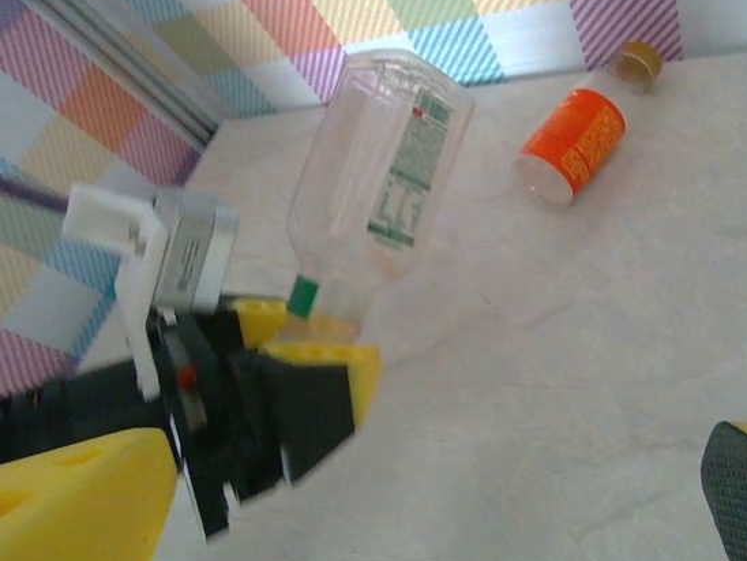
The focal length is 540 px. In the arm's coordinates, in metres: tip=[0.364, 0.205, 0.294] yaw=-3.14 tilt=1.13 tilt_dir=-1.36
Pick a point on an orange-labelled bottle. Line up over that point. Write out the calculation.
Orange-labelled bottle: at (580, 134)
Going straight down, the gripper lands: below the picture
Error right in the picture ≈ 0.026 m
Error up in the picture ≈ 0.296 m
Picture right, in the arm's axes = (cos(yaw), sin(yaw)) = (cos(-3.14), sin(-3.14)) = (-1.000, -0.002)
Picture up, in the arm's axes = (-sin(yaw), cos(yaw)) = (0.002, -1.000)
Move = error right × picture right + error up × picture up = 0.026 × (-1.000, -0.002) + 0.296 × (0.002, -1.000) = (-0.025, -0.296) m
Target = tip + move = (0.364, 0.205) + (-0.025, -0.296) = (0.339, -0.091) m
Distance to move = √((-0.025)² + (-0.296)²) = 0.297 m
Lined up to begin with (within 0.02 m)? 0.297 ≥ 0.02, so no
